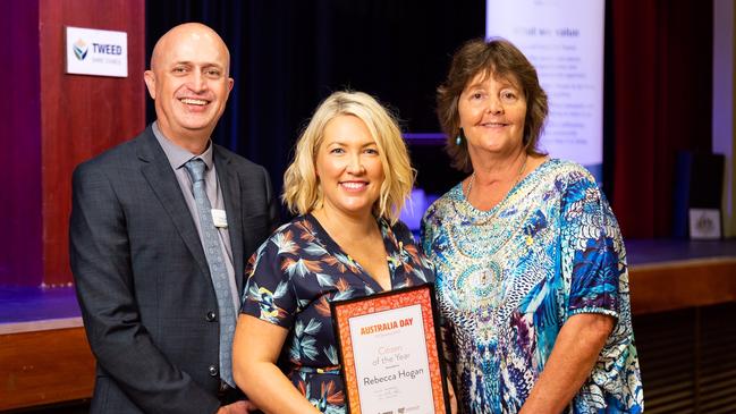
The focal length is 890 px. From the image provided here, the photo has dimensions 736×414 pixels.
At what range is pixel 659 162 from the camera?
645 cm

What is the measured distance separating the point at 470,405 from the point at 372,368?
0.47 metres

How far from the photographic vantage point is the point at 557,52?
530cm

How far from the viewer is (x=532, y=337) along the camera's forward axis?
6.83 feet

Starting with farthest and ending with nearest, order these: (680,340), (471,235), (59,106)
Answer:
(680,340)
(59,106)
(471,235)

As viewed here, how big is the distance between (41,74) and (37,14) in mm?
249

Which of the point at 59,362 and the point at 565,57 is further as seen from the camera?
the point at 565,57

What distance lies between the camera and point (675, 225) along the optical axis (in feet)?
21.2

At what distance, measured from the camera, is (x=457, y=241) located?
224 centimetres

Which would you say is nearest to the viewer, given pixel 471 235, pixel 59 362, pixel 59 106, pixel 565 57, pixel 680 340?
pixel 471 235

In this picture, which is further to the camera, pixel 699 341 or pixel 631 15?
pixel 631 15

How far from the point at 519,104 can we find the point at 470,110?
124 millimetres

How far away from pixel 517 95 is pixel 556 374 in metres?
0.69

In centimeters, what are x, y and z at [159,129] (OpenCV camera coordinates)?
(-49, -18, 210)

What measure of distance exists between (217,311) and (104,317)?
0.26m

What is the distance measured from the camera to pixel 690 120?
661cm

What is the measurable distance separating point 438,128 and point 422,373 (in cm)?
398

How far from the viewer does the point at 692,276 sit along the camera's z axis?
432cm

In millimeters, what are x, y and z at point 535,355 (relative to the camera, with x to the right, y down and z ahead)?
(396, 350, 2086)

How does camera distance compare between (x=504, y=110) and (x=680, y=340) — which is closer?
(x=504, y=110)

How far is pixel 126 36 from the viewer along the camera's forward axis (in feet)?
11.3

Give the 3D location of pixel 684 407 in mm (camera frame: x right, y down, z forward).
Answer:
(1592, 1010, 4453)

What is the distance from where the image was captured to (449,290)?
2191 mm
